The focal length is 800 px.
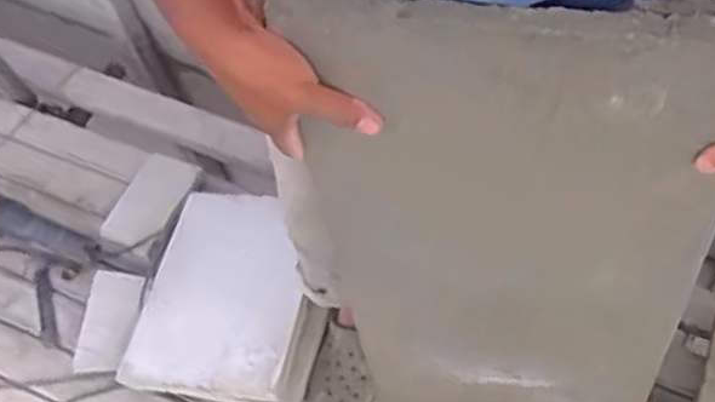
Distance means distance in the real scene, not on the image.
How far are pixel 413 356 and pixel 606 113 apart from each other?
513 millimetres

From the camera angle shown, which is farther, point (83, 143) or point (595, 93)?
point (83, 143)

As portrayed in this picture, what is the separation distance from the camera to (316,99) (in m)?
0.582

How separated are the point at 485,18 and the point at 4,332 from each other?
1299mm

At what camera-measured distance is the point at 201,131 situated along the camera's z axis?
170.9cm

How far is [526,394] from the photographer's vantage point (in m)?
1.015

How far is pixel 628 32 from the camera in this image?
50.2cm

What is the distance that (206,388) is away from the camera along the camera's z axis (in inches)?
52.61

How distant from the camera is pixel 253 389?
129.0 centimetres

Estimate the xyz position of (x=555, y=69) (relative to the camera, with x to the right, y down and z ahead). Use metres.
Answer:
(0.139, -0.092, 0.544)

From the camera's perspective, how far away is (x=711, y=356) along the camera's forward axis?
1.212m

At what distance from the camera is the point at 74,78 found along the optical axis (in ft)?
6.184

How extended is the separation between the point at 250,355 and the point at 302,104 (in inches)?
31.64

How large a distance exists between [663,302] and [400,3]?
38.0 centimetres

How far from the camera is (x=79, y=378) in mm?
1490

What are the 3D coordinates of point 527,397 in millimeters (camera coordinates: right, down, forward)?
(221, 255, 1023)

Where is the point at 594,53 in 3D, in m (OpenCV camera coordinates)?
(0.161, -0.100, 0.524)

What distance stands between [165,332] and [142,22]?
93.1 cm

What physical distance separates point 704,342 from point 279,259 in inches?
28.27
